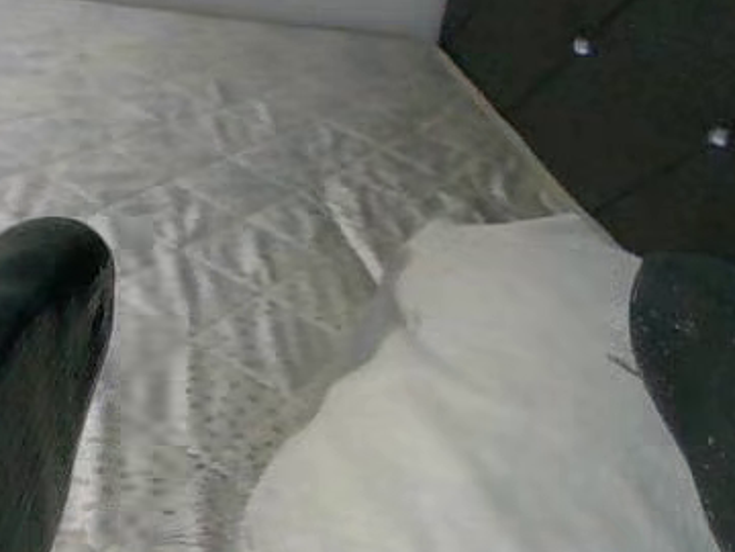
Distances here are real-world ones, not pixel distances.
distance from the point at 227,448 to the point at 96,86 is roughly 596 mm
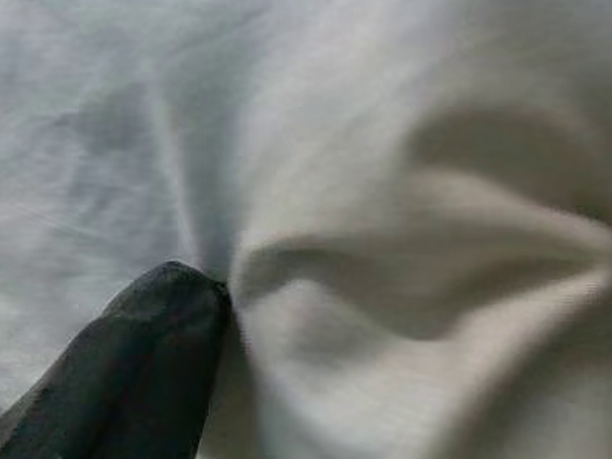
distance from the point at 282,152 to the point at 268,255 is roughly 13 mm
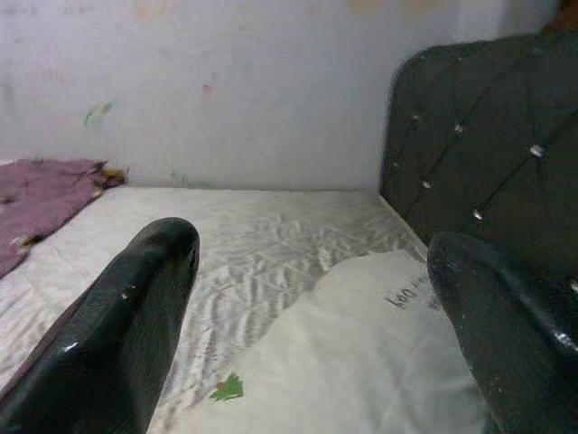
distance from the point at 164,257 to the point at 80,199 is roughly 1411 mm
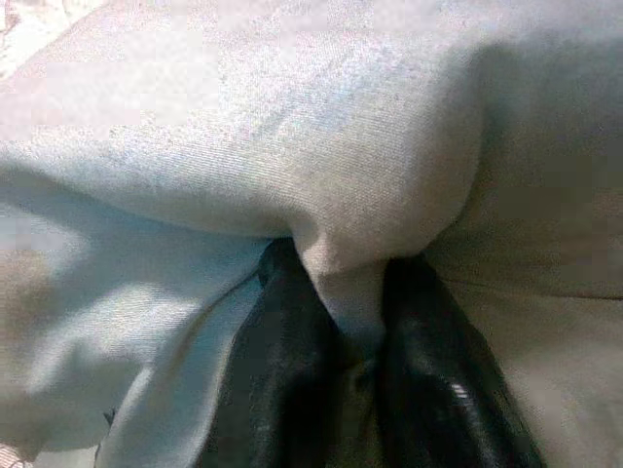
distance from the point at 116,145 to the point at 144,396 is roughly 55 mm
